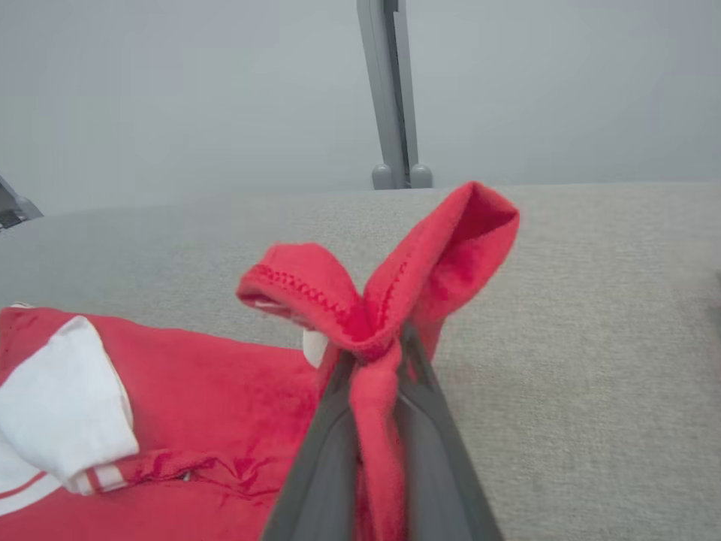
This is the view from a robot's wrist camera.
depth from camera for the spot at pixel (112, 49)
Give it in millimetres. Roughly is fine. It's about 685 millimetres away.
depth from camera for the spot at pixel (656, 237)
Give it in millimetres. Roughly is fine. It's about 267 millimetres away.
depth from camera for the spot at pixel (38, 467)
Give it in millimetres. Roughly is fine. It's about 189 millimetres away.
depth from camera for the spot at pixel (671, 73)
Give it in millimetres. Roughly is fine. It's about 494 millimetres away.
